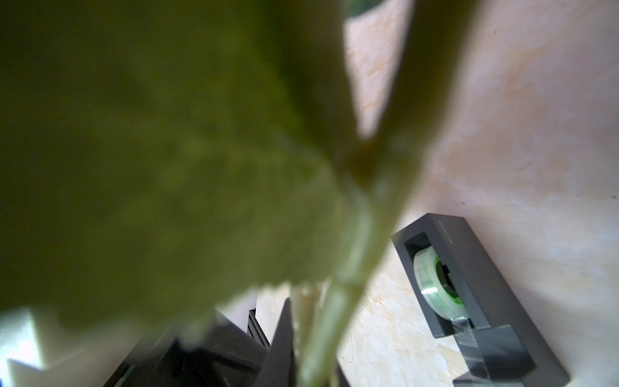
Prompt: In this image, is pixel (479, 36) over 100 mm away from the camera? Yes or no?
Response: Yes

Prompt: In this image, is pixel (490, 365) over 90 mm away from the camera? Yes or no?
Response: Yes

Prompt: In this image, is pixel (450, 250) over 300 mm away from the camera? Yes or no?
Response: No

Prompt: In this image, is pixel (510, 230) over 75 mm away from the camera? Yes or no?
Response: Yes

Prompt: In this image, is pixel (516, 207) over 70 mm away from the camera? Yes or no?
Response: Yes

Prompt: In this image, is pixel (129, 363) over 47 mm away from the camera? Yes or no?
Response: Yes

